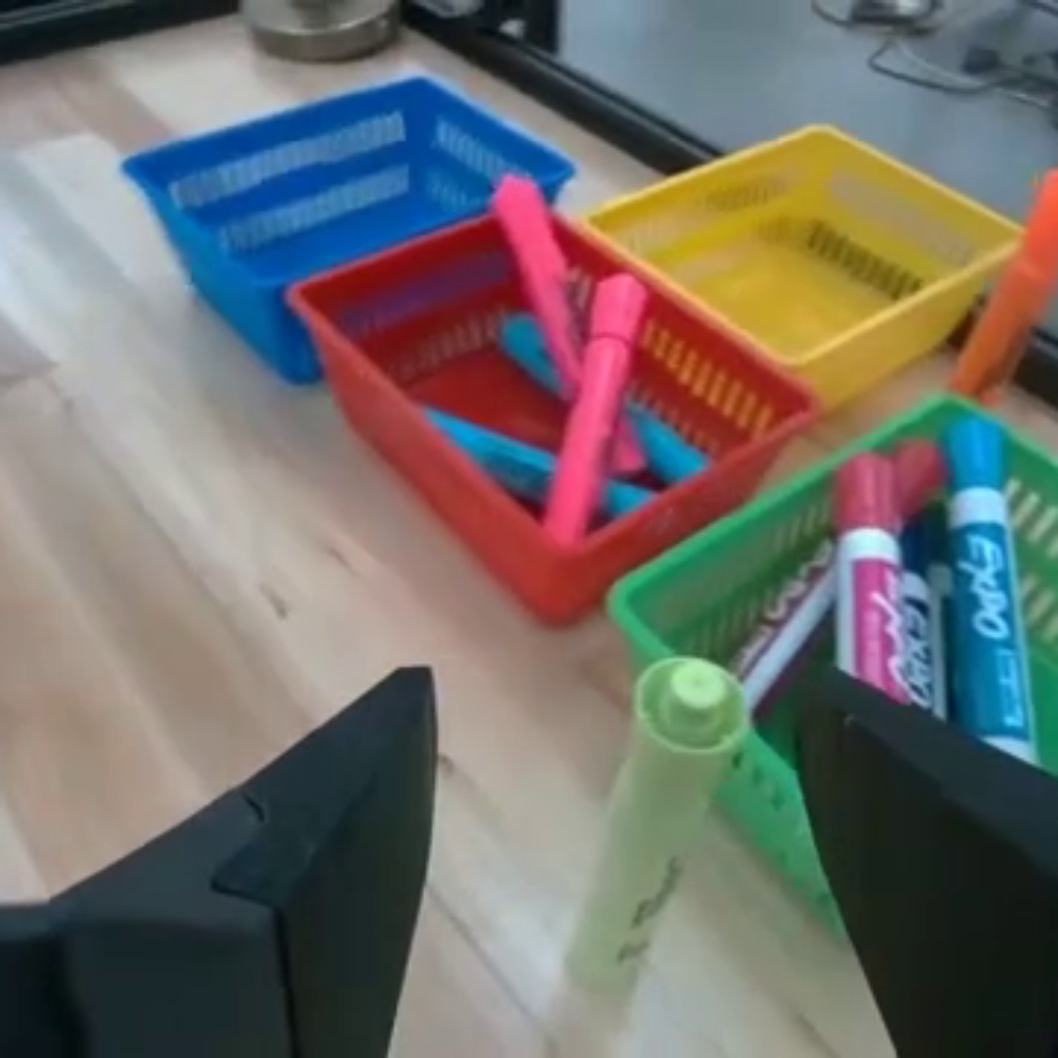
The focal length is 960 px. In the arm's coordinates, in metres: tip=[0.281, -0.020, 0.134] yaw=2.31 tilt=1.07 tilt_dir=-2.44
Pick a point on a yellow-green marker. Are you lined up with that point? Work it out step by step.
Yellow-green marker: pixel (686, 700)
Where the gripper would land if it went straight down: (519, 1036)
Offset right in the picture: about 0.017 m
Offset up in the picture: about 0.021 m
Picture right, in the arm's axes = (cos(yaw), sin(yaw)) = (cos(2.31), sin(2.31)) = (-0.674, 0.739)
Picture up, in the arm's axes = (-sin(yaw), cos(yaw)) = (-0.739, -0.674)
Move = offset right * picture right + offset up * picture up = 0.017 * (-0.674, 0.739) + 0.021 * (-0.739, -0.674) = (-0.027, -0.002) m
Target = tip + move = (0.281, -0.020) + (-0.027, -0.002) = (0.254, -0.022) m
Distance to move = sqrt((-0.027)^2 + (-0.002)^2) = 0.027 m
Lined up (within 0.02 m)? 0.027 >= 0.02, so no
